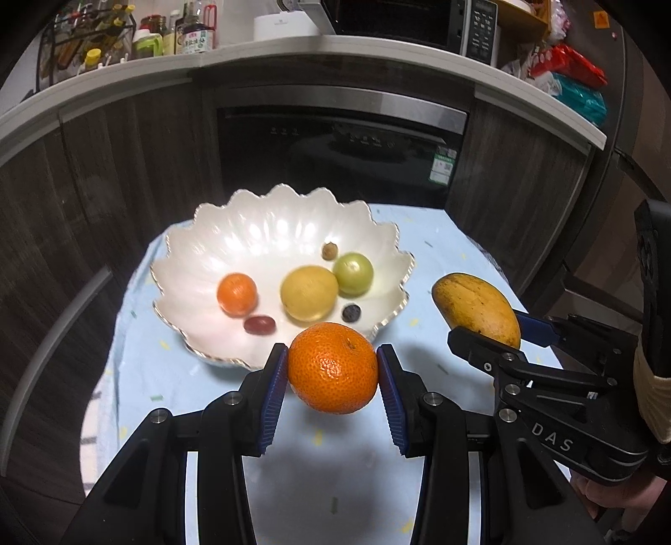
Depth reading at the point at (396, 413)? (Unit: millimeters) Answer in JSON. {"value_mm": 76}
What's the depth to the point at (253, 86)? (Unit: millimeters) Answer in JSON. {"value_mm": 441}
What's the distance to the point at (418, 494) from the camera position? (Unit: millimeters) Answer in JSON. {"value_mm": 153}
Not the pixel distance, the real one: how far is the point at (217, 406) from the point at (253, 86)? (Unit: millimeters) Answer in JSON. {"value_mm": 634}
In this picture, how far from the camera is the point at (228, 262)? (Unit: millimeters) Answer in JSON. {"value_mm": 318}
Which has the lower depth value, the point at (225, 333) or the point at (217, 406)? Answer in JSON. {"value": "point at (217, 406)"}
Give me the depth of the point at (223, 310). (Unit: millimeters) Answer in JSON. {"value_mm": 268}
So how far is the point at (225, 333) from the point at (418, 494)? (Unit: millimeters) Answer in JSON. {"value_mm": 237}
